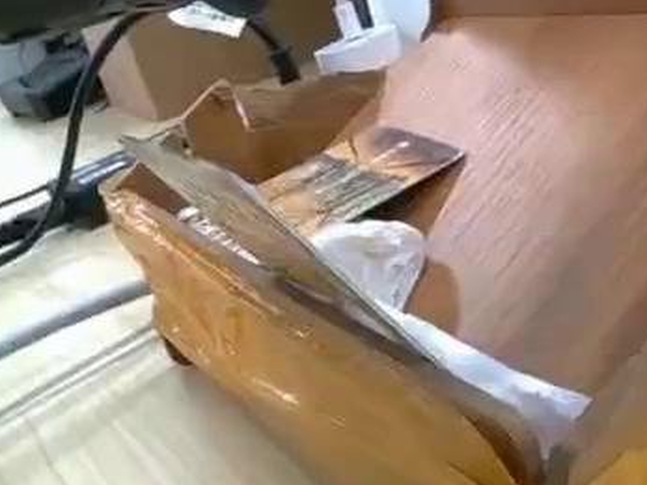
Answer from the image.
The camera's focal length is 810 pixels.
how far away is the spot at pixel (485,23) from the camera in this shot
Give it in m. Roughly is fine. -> 0.28 metres.
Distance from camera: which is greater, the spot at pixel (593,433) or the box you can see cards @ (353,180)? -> The box you can see cards @ (353,180).
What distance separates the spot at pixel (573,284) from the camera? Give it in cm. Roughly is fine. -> 18 centimetres.
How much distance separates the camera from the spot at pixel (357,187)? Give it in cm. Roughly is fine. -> 24 centimetres.
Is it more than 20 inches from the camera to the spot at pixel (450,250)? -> No.
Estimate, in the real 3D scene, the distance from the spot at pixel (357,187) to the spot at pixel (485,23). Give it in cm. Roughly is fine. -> 9 centimetres.
